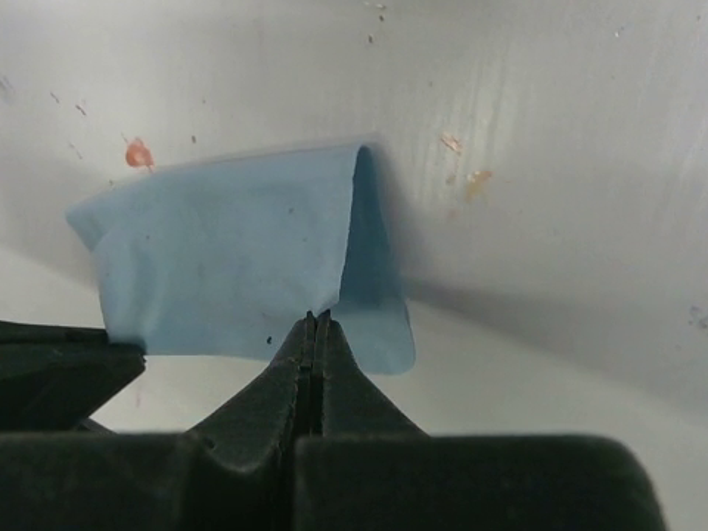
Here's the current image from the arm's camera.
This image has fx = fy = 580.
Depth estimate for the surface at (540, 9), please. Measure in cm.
roughly 11.8 centimeters
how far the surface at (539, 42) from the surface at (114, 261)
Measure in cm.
roughly 16.0 centimeters
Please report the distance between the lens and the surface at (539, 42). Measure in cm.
roughly 12.1 centimeters
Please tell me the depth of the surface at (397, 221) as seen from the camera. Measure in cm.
roughly 15.6 centimeters
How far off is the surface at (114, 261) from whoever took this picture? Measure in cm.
roughly 20.8 centimeters
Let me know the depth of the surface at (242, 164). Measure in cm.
roughly 17.2 centimeters
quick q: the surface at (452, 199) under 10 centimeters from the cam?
no
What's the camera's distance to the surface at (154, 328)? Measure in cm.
roughly 20.7 centimeters
